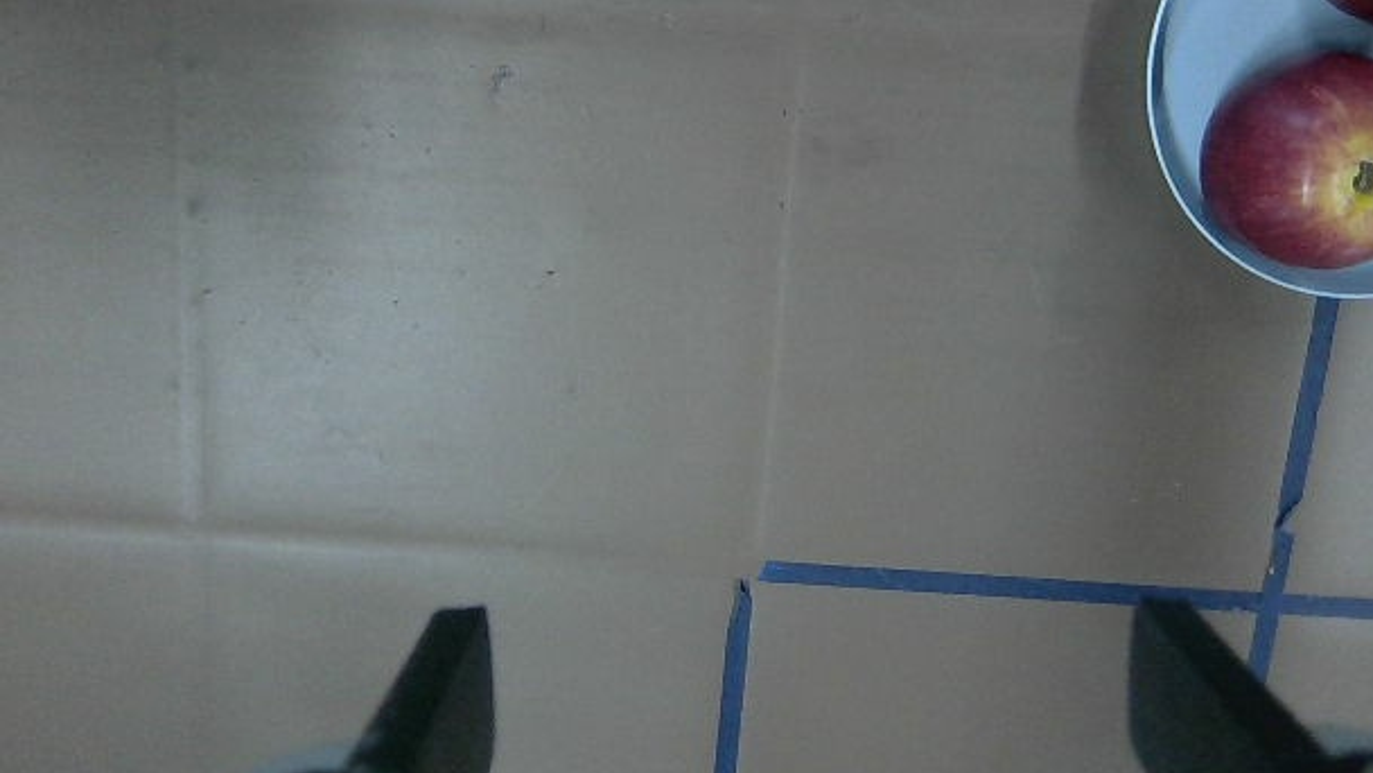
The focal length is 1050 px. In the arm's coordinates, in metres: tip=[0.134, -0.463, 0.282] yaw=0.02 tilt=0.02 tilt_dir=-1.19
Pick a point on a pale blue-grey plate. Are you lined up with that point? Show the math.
Pale blue-grey plate: at (1220, 48)
Going straight down, the gripper lands at: (756, 306)
Offset right in the image ≈ 0.186 m
Offset up in the image ≈ 0.102 m
Image right, in the arm's axes = (cos(yaw), sin(yaw)) = (cos(0.02), sin(0.02)) = (1.000, 0.020)
Image up, in the arm's axes = (-sin(yaw), cos(yaw)) = (-0.020, 1.000)
Move = offset right × image right + offset up × image up = 0.186 × (1.000, 0.020) + 0.102 × (-0.020, 1.000) = (0.184, 0.106) m
New position = tip + move = (0.134, -0.463) + (0.184, 0.106) = (0.318, -0.357) m
Length of the move = √(0.184² + 0.106²) = 0.212 m
Lined up (within 0.02 m)? 0.212 ≥ 0.02, so no
